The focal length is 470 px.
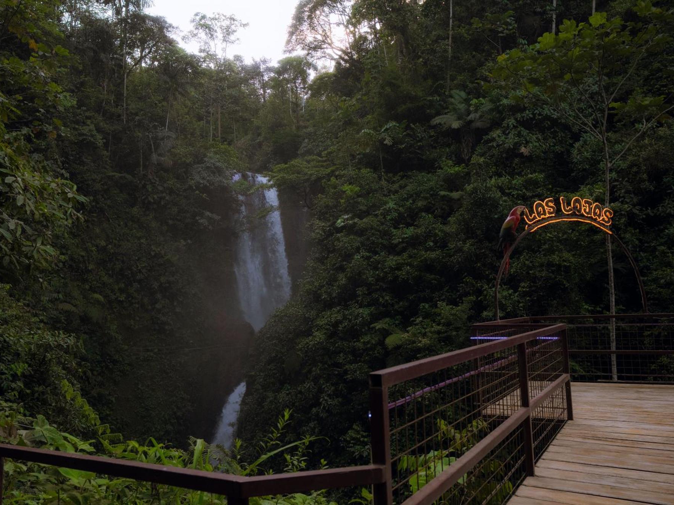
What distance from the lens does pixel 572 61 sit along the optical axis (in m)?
9.51

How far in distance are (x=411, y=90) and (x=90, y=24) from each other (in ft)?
46.5

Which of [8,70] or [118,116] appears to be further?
[118,116]

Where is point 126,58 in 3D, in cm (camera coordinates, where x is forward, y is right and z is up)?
(2214, -998, 924)

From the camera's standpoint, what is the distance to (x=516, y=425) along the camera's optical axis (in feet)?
10.2

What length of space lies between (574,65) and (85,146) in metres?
18.2

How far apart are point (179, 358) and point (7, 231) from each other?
1634 centimetres

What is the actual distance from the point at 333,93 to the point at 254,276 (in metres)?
11.0

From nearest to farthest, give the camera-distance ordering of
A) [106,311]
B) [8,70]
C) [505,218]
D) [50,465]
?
[50,465] → [8,70] → [505,218] → [106,311]

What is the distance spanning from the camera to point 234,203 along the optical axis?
2428cm

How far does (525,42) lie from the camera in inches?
661

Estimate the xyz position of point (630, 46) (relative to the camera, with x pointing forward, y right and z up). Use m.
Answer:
(9.39, 5.93, 4.17)

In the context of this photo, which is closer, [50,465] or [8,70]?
[50,465]

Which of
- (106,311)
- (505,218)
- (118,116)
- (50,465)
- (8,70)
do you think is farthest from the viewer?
(118,116)

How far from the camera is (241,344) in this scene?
73.6ft

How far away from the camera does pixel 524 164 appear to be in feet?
48.6

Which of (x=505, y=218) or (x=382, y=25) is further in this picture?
(x=382, y=25)

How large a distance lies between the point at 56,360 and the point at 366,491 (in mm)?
7712

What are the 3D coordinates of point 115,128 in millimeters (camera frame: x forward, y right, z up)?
(21077, -10011, 5585)

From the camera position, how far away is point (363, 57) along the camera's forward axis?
23498mm

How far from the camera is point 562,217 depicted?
8.43 meters

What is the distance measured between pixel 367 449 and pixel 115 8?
2138cm

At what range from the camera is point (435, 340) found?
37.8 ft
